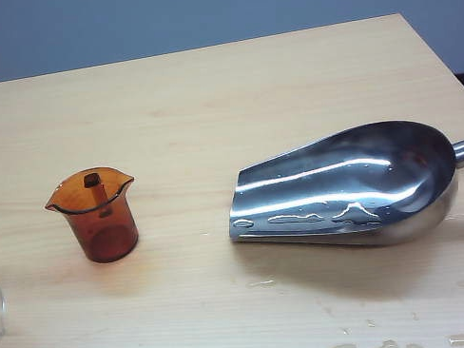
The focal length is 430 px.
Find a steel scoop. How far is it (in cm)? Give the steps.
Pixel: (346, 187)
Opposite edges: (236, 183), (457, 183)
Size in pixels = 457 − 236 = 221 px
Actual size ≈ 16.5 cm
Distance from the camera = focal length × actual size / size in pixels = 430 × 16.5 / 221 = 32.1 cm
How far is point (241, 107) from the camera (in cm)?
52.3
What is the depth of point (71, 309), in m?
0.337
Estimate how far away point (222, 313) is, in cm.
30.7
